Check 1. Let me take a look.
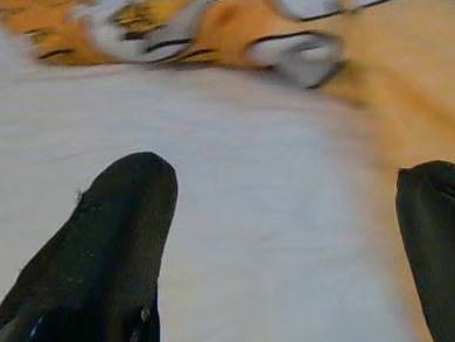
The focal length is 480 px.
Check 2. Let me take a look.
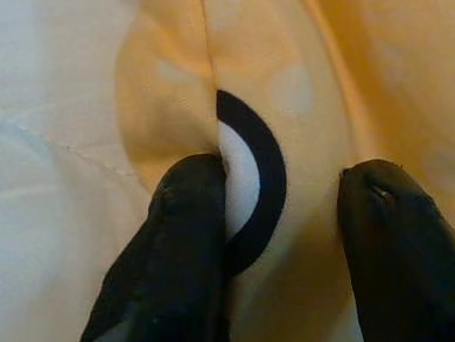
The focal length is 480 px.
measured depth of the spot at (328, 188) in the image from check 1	14.2 in
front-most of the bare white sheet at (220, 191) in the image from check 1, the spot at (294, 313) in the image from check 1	the spot at (294, 313) in the image from check 1
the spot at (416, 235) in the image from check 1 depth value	3.7 in
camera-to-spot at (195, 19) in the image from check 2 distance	3.7 in
